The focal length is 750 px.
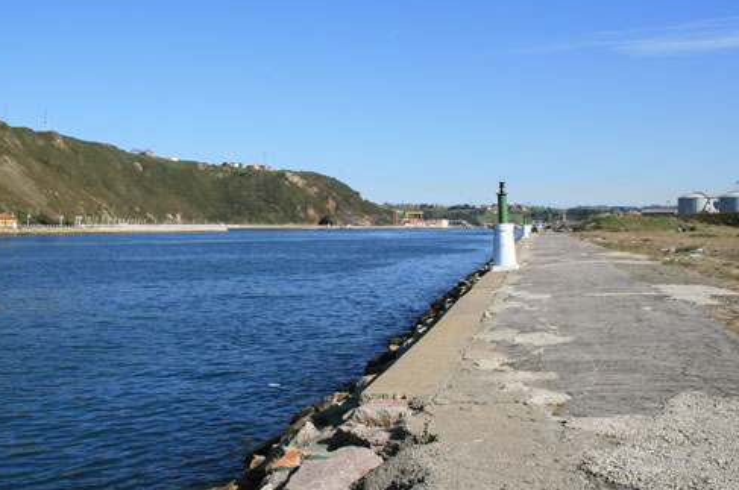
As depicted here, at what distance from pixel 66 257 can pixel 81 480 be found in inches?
2358

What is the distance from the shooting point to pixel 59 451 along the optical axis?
10.1 m

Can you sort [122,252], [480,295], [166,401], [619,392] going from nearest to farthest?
[619,392]
[166,401]
[480,295]
[122,252]

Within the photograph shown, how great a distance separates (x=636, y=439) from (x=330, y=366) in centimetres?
1014

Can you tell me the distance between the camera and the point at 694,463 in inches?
231

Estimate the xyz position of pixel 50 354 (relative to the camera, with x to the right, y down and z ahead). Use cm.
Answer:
(-746, 257, 1718)

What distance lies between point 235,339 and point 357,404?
1167cm

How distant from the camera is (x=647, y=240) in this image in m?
56.1

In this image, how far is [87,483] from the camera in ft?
29.4

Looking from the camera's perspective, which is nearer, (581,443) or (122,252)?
(581,443)

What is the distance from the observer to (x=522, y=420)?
23.3 feet

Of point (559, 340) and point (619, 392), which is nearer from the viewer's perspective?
point (619, 392)

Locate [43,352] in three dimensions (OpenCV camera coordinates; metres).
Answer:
(-7.74, 2.57, 17.38)

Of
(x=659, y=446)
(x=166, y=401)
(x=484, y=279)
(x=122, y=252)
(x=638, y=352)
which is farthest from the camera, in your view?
(x=122, y=252)

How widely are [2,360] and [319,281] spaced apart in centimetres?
2355

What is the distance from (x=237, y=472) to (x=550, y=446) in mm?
4589

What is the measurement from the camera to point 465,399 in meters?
7.93

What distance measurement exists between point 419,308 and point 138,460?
18626 mm

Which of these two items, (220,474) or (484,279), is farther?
(484,279)

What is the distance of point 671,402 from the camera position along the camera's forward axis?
7794 millimetres

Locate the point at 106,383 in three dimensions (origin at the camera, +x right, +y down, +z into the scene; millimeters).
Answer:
(-5030, 2650, 14150)

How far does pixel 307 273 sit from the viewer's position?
1769 inches

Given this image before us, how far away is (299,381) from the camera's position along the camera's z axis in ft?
47.9
